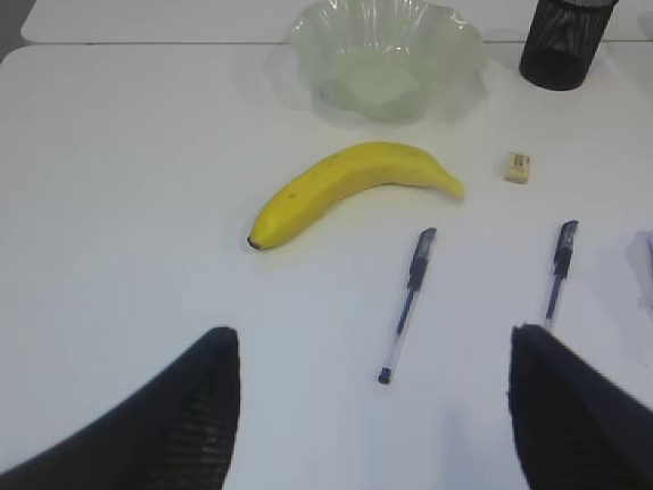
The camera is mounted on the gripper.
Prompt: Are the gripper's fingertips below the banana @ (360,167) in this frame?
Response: yes

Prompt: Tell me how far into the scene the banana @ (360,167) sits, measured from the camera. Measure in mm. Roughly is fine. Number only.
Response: 500

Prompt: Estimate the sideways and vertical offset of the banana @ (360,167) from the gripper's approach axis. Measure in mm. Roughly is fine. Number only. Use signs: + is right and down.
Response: [-9, 65]

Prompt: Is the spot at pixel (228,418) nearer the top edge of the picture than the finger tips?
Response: no

